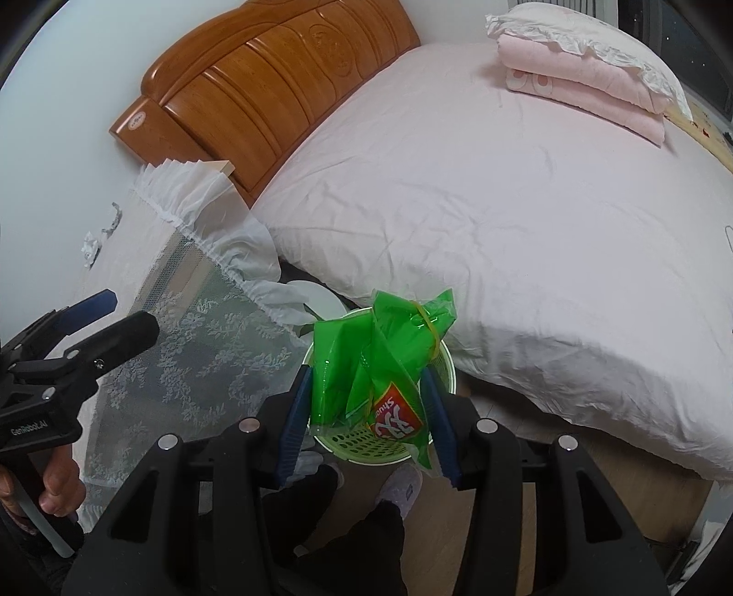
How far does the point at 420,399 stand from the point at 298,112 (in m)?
0.982

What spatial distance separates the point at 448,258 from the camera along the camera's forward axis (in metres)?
0.516

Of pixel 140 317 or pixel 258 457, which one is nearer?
pixel 258 457

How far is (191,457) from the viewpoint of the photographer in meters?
0.063

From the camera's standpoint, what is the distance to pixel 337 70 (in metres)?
0.799

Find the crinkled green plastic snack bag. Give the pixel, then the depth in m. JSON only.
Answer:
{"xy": [383, 366], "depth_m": 0.105}

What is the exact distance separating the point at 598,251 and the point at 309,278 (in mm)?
666

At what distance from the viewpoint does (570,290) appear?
411mm

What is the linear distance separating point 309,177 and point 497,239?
1.755ft

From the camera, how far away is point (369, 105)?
0.836 metres

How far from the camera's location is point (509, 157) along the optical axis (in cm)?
57.6

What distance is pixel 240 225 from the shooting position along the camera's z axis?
14.24 inches

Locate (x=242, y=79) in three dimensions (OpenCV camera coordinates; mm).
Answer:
(-363, -654, 579)

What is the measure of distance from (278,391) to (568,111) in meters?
1.183

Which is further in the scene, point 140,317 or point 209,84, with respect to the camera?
point 209,84

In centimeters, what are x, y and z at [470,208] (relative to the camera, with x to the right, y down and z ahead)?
(22.2, -19.8, 54.8)

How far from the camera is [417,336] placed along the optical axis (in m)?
0.114

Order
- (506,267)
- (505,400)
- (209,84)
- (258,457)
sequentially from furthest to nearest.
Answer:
(505,400)
(209,84)
(506,267)
(258,457)
